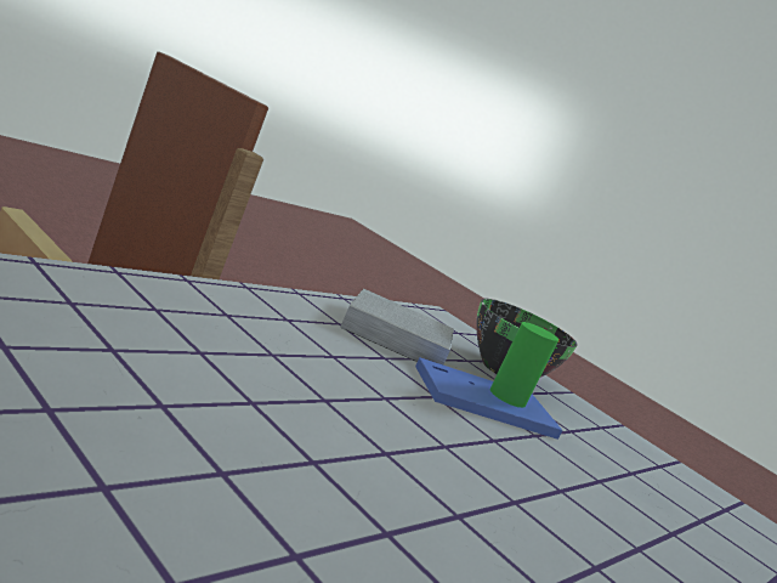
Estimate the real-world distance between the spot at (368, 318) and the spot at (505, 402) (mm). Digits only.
128

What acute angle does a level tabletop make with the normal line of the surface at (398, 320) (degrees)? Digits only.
89

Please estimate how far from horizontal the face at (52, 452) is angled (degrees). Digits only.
0

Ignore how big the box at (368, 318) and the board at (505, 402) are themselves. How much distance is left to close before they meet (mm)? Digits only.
5

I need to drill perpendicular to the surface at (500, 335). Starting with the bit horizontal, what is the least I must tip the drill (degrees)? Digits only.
16

